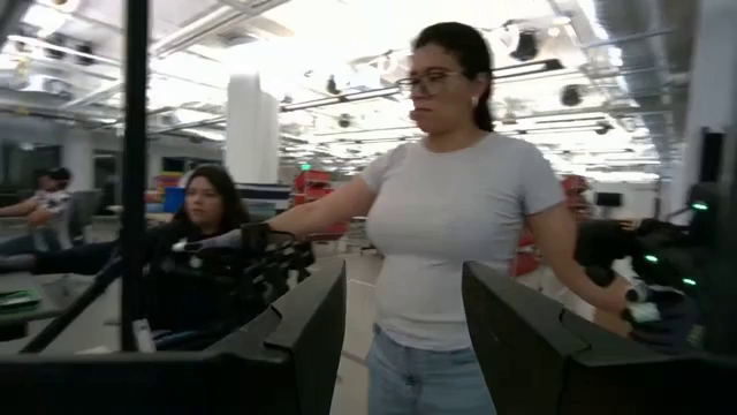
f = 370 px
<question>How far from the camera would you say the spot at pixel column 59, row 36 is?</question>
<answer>Estimated at 4.2 m.</answer>
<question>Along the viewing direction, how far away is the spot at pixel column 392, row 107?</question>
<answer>5.0 m, roughly.</answer>
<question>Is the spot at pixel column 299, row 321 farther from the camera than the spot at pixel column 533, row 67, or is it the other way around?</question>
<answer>The spot at pixel column 533, row 67, it's more distant.</answer>
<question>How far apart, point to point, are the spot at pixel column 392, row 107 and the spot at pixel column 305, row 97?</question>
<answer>It's about 1.2 m.</answer>
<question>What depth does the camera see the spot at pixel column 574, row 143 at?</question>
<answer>The spot at pixel column 574, row 143 sits about 4.6 m away.</answer>
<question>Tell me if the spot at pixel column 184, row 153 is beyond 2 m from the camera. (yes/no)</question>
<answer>yes</answer>
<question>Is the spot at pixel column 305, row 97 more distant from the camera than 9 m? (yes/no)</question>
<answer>no</answer>
